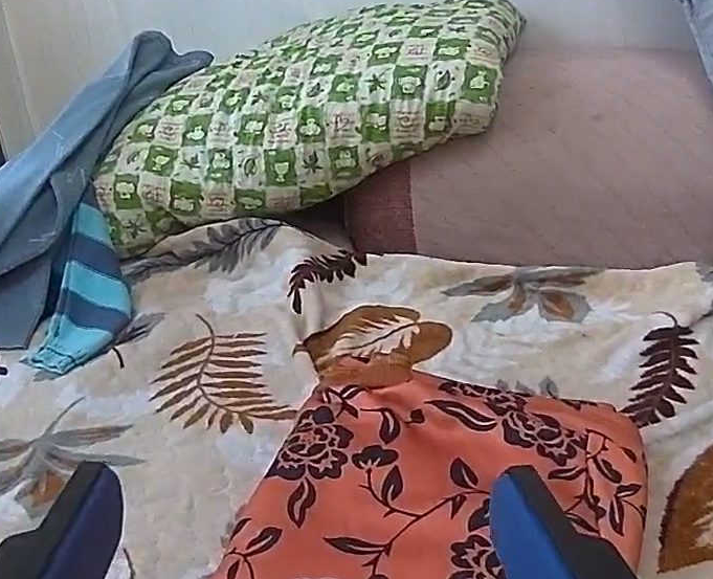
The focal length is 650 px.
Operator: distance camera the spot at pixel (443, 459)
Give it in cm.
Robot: 41.4 centimetres.
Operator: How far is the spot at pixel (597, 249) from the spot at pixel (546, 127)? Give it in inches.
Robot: 6.2 inches.
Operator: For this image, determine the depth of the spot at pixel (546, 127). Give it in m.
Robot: 0.729 metres.
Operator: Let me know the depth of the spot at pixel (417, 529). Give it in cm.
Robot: 36.2 centimetres.
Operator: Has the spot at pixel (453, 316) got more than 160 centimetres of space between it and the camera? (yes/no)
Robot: No.
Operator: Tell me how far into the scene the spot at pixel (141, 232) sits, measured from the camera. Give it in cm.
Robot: 75.9 centimetres.
